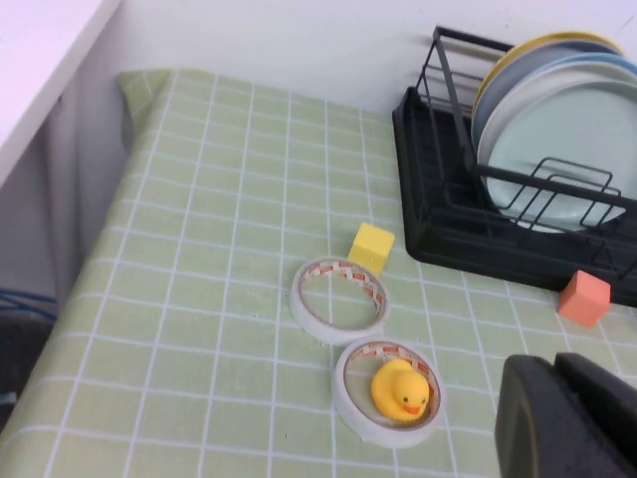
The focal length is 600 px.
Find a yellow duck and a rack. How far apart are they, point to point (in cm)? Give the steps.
Yellow duck: at (399, 388), depth ≈ 47.2 cm
Rack: at (456, 229), depth ≈ 64.8 cm
Offset in the image plane ≈ 15.6 cm
Depth offset = 64.8 − 47.2 = 17.6 cm
Straight-line distance = √(offset in the image plane² + depth offset²) = √(15.6² + 17.6²) = 23.5 cm
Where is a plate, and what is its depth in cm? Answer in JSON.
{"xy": [584, 123], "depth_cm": 65.8}
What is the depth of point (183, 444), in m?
0.432
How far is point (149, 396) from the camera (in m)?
0.452
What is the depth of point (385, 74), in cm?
82.1
